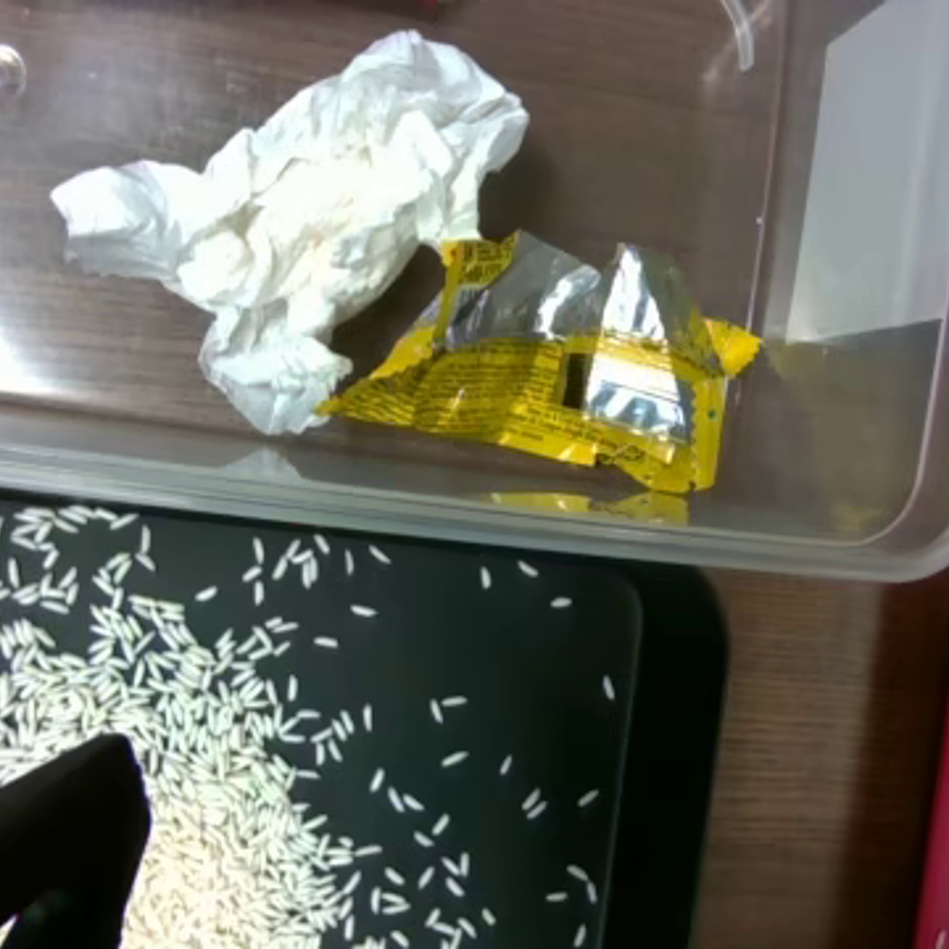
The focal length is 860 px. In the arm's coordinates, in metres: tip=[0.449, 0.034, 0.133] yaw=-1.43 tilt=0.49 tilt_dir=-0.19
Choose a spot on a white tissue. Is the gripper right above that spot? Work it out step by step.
White tissue: pixel (275, 235)
Spot straight below the gripper: (474, 605)
Gap right in the picture ~ -0.048 m
Gap up in the picture ~ 0.089 m
Picture right, in the arm's axes = (cos(yaw), sin(yaw)) = (cos(-1.43), sin(-1.43)) = (0.140, -0.990)
Picture up, in the arm's axes = (-sin(yaw), cos(yaw)) = (0.990, 0.140)
Move = gap right * picture right + gap up * picture up = -0.048 * (0.140, -0.990) + 0.089 * (0.990, 0.140) = (0.081, 0.060) m
Target = tip + move = (0.449, 0.034) + (0.081, 0.060) = (0.530, 0.094) m
Distance to move = sqrt(0.081**2 + 0.060**2) = 0.101 m
Lined up (within 0.02 m)? 0.101 >= 0.02, so no
